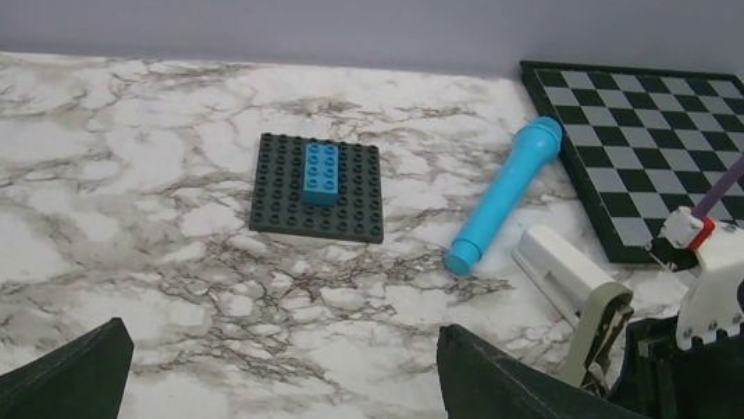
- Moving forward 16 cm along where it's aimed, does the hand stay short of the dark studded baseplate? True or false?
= true
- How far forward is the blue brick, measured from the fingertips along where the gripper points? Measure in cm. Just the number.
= 34.0
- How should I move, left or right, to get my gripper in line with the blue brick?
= right
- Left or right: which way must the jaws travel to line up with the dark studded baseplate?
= left
